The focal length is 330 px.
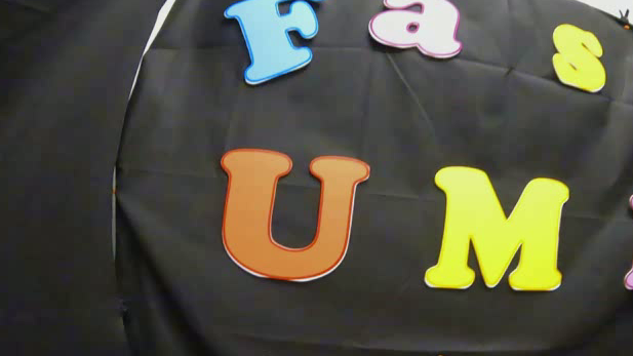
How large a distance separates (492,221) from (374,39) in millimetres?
541

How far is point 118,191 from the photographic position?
0.70 metres

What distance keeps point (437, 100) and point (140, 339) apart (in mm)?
985

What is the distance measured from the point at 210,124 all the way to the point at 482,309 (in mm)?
767

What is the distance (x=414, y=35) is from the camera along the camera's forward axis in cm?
69.4

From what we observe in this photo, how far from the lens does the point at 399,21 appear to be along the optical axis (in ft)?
2.31

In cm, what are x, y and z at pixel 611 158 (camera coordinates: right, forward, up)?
(68.1, 53.8, 8.7)

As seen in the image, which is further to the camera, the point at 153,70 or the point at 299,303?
the point at 153,70

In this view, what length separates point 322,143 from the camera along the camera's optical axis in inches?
27.42

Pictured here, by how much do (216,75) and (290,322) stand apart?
66.4cm

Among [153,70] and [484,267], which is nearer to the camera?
[484,267]

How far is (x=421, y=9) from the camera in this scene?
70.7 centimetres

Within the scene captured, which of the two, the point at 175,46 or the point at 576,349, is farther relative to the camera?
the point at 175,46

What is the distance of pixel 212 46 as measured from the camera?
0.76 metres

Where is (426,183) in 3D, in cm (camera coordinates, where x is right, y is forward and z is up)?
(22.7, 65.4, -0.9)

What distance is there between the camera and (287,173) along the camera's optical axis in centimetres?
69.2

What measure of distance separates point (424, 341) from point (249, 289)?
39.3cm

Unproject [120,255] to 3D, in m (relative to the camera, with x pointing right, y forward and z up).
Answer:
(-0.492, 0.684, -0.192)

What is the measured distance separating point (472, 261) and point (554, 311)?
25.7 cm

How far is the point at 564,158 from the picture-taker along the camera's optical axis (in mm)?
590

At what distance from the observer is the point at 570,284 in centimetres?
53.5
